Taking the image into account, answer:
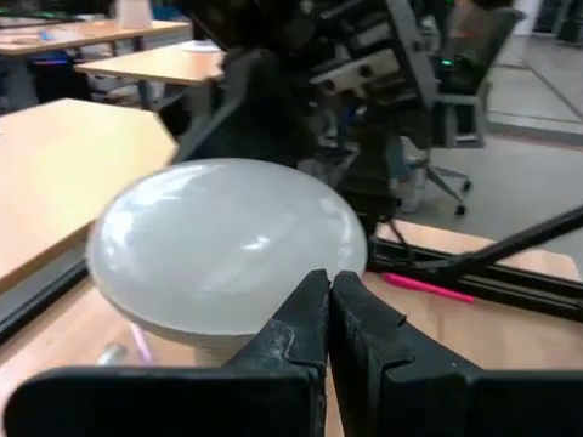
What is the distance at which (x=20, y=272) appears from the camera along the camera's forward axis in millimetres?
608

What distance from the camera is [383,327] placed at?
70 millimetres

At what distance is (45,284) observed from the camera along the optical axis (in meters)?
0.541

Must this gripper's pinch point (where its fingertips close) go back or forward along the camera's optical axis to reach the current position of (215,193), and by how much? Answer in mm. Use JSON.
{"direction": "forward", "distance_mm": 26}

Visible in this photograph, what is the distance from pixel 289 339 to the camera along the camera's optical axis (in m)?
0.066

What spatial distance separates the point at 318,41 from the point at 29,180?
885 millimetres

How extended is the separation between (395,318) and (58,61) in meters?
2.959

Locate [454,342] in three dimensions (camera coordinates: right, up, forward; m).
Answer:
(0.203, -0.155, 0.485)

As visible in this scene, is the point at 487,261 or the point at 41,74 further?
the point at 41,74

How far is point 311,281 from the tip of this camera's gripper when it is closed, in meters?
0.016

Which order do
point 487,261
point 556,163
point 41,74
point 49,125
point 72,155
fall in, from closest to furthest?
point 487,261
point 72,155
point 49,125
point 41,74
point 556,163

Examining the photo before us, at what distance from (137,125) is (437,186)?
6.114ft

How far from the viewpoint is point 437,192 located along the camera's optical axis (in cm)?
233.9

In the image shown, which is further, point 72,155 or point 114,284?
point 72,155

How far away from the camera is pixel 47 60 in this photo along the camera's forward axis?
7.873ft

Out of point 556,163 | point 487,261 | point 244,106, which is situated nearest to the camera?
point 244,106

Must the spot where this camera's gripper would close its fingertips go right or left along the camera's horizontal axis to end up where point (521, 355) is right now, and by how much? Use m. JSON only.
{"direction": "right", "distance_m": 0.269}

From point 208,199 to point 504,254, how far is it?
1.560ft

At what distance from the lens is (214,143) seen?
17.9cm

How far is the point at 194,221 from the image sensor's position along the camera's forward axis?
0.125m

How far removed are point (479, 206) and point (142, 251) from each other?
2368mm

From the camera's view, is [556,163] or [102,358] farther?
[556,163]

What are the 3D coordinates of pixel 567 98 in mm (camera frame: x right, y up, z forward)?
(2609, 1129, 3676)

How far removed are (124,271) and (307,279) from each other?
0.175 ft

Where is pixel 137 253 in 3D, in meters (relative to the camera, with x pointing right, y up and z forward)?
(-0.045, -0.010, 0.115)

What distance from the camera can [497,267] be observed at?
22.11 inches

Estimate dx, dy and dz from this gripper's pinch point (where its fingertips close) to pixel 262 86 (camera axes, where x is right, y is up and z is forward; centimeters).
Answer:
(-2.4, 8.1, 7.4)
